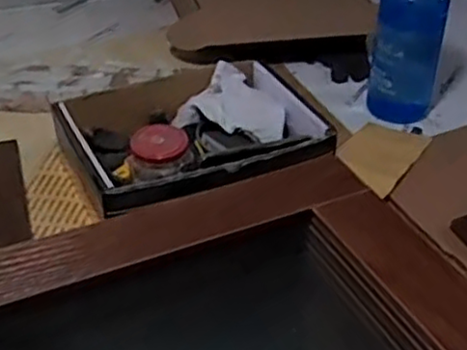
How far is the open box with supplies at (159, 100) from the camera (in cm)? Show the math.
Edges: (73, 168), (309, 102)
True size ≈ 32.0 cm
Size in pixels = √((309 − 73)² + (168 − 102)²) = 245 px
Focal length ≈ 690 px
Depth = focal length × true size / size in pixels = 690 × 32.0 / 245 = 90.1 cm
